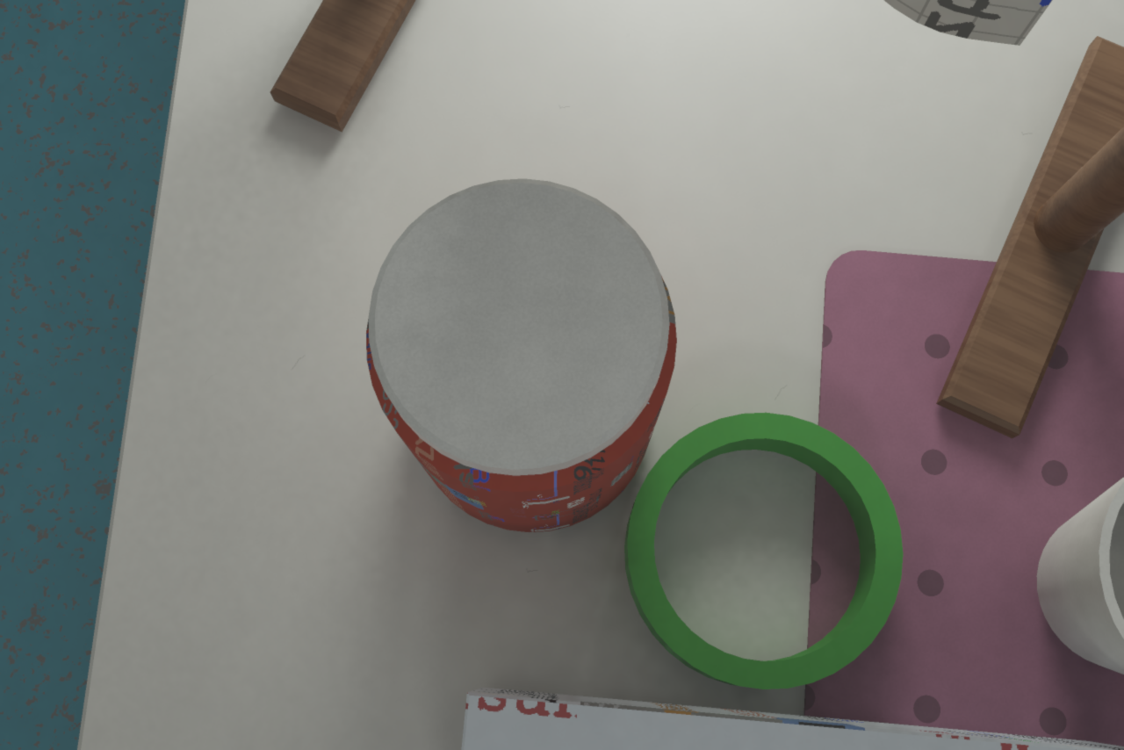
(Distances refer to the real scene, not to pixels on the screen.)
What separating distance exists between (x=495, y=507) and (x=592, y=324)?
0.08 m

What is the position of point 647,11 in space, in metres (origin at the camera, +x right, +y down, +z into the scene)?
(0.034, -0.146, 0.506)

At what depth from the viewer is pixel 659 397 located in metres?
0.35

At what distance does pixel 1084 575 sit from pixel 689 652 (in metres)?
0.13

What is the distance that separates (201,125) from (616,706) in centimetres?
28.1

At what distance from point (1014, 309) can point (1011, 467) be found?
0.06 m

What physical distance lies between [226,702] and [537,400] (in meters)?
0.20

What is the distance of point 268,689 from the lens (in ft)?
1.47

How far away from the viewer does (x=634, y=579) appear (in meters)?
0.43

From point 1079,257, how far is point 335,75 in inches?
11.37

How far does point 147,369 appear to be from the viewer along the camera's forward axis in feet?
1.55

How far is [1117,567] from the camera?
44.9 centimetres

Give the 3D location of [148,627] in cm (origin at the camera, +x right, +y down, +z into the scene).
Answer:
(-14.9, 9.1, 45.3)

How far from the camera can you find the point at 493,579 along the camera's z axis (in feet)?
1.50

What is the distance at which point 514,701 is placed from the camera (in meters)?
0.37

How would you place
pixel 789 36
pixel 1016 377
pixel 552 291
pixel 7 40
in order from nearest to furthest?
pixel 552 291 → pixel 1016 377 → pixel 789 36 → pixel 7 40

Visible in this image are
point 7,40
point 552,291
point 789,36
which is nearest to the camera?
point 552,291

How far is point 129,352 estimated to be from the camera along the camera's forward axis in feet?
3.69

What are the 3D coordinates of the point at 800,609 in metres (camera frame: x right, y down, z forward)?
(0.086, 0.084, 0.453)

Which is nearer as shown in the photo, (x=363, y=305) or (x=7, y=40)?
(x=363, y=305)

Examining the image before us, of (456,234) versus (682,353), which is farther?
(682,353)

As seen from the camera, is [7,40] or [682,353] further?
[7,40]

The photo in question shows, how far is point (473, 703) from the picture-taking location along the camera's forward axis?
371 mm
